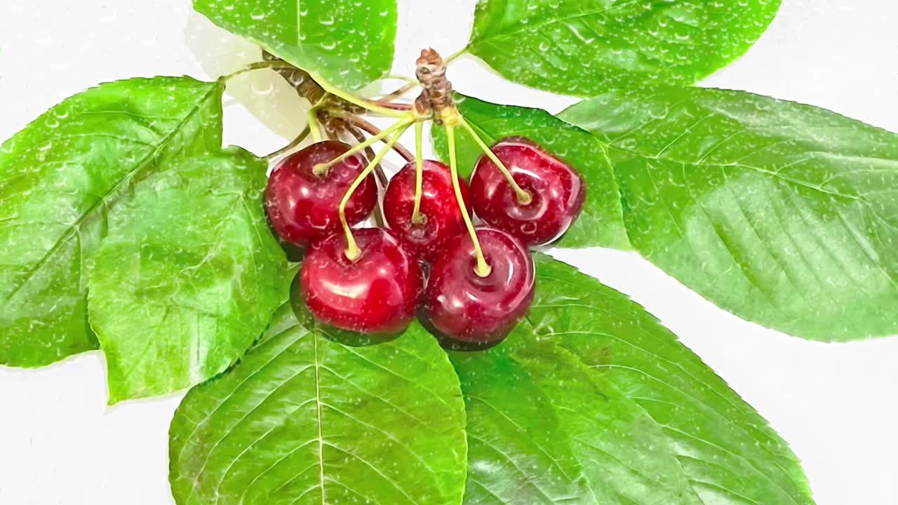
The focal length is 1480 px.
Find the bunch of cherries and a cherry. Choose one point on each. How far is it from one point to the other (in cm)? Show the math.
Bunch of cherries: pixel (421, 235), depth: about 31.4 cm
Cherry: pixel (360, 284), depth: about 29.8 cm
Offset across the image: about 1.6 cm
Depth offset = 31.4 - 29.8 = 1.6 cm
Straight-line distance = sqrt(offset across the image^2 + depth offset^2) = sqrt(1.6^2 + 1.6^2) = 2.3 cm
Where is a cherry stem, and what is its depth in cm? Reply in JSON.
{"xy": [459, 198], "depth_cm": 30.4}
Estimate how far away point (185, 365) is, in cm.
30.1
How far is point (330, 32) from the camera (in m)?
0.31
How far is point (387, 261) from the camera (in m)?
0.30
